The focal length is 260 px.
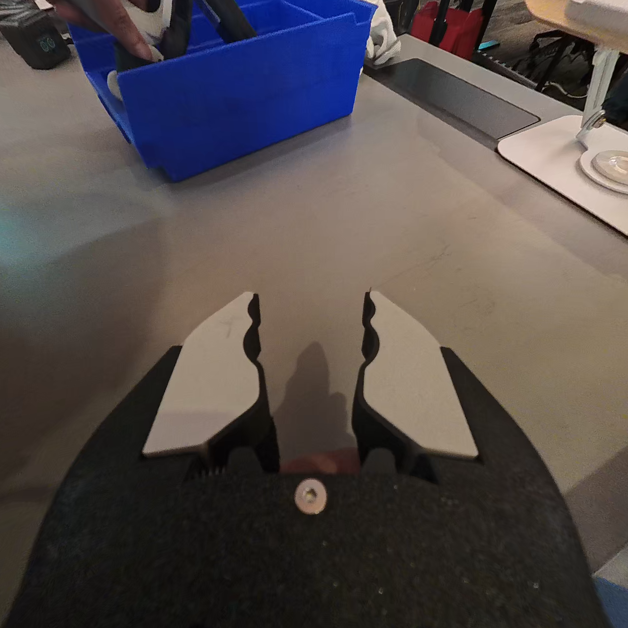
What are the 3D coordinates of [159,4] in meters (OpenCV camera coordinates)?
(-0.145, -0.290, 0.247)

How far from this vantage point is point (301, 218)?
0.897 feet

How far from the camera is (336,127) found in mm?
360

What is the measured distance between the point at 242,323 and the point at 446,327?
6.81 inches

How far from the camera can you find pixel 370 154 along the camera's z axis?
1.074ft

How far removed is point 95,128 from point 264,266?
35.5 centimetres

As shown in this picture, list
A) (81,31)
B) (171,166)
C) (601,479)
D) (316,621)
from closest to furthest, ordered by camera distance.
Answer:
(316,621) → (601,479) → (171,166) → (81,31)

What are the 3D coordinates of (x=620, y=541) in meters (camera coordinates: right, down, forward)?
(0.168, 0.125, 0.145)

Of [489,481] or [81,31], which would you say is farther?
[81,31]

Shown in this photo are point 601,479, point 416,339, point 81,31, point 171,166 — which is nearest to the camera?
point 416,339

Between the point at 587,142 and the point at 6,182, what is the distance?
69.5 cm

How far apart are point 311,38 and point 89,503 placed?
386mm

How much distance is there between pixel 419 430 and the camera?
0.07 metres

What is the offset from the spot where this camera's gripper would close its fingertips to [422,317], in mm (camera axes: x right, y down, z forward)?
(89, 13, 72)

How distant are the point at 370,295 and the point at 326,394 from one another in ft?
0.31

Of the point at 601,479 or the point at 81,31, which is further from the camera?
the point at 81,31

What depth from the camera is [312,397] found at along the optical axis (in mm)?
185

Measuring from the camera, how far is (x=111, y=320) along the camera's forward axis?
217mm

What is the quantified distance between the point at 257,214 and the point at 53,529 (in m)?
0.27

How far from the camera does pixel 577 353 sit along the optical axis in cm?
19.9

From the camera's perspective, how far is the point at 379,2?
1.309 feet

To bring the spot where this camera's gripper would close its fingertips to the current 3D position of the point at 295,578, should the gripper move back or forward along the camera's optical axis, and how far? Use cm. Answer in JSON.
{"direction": "back", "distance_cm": 10.3}

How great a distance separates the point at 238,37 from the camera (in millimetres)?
286

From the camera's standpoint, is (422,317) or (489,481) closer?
(489,481)

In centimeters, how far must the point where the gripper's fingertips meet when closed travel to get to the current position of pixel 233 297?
10.9

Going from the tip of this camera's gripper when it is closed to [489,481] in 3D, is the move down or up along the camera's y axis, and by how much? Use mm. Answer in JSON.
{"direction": "down", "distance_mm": 45}

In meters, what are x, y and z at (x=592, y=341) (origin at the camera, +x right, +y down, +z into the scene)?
(0.215, 0.021, 0.203)
